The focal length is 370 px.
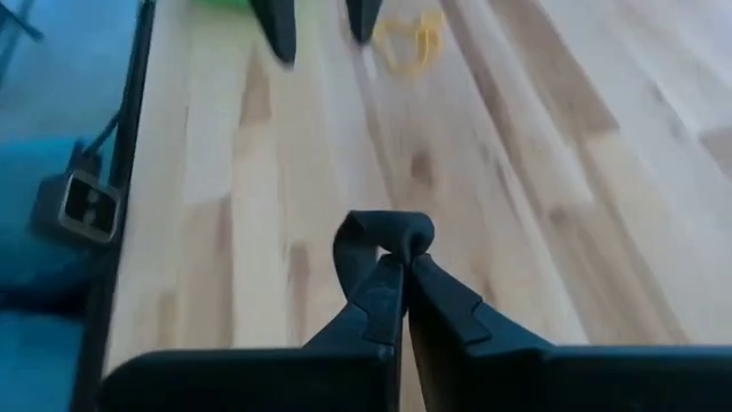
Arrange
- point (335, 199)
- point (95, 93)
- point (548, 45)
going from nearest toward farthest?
point (335, 199) < point (548, 45) < point (95, 93)

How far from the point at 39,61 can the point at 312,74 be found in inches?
91.27

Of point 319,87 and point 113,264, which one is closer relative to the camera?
point 113,264

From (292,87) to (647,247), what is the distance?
31.0 centimetres

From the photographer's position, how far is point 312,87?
1.133ft

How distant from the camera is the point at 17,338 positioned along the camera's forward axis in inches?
16.53

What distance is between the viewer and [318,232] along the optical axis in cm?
27.7

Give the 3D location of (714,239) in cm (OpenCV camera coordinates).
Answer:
(21.8, 2.1, 23.4)

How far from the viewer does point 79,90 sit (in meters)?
1.711

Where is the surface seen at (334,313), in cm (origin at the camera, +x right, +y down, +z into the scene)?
(-2.5, 7.1, 24.8)

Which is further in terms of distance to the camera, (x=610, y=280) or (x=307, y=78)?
(x=307, y=78)

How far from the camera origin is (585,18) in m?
0.334

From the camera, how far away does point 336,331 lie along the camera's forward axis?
61mm

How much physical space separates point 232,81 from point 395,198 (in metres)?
0.212

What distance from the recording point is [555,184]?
0.874 feet

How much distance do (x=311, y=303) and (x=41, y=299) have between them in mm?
488

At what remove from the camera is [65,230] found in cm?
25.5
